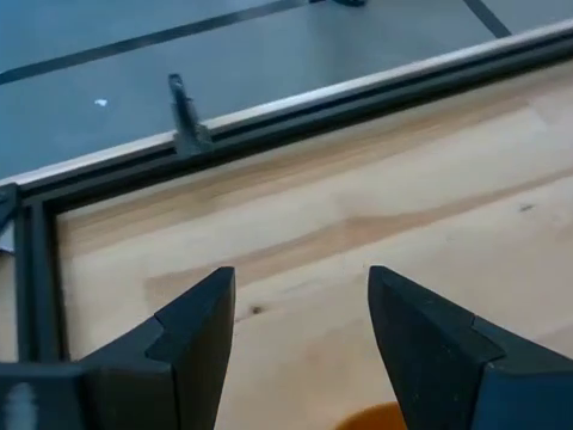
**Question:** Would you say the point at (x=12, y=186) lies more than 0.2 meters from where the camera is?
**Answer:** yes

